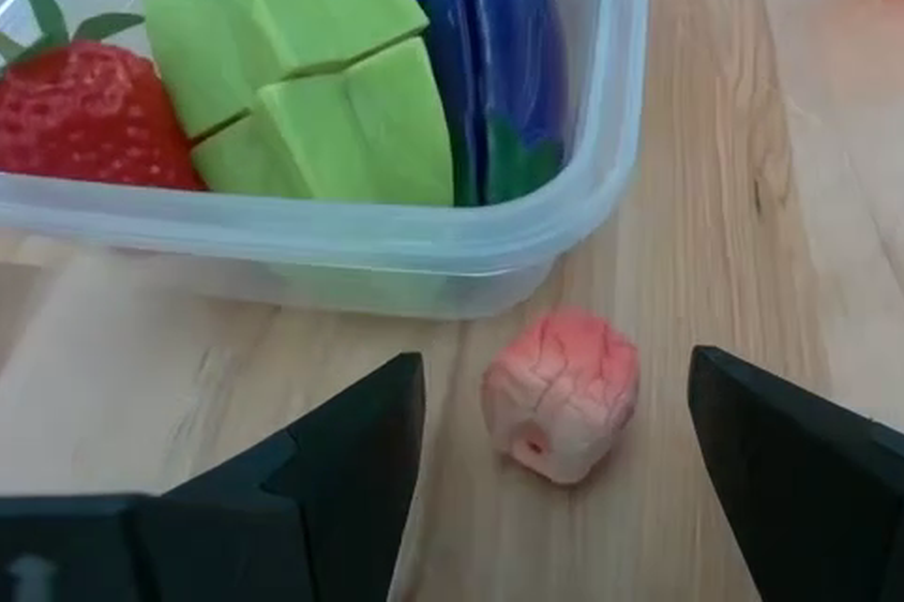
Query: With x increasing rightward in the image, would sorting the list [the tupperware, the strawberry located at (x=70, y=115)] by ascending x leave it unchanged?
Result: no
Query: Name the side of the tupperware where the strawberry located at (x=70, y=115) isn't, right or left.
Result: right
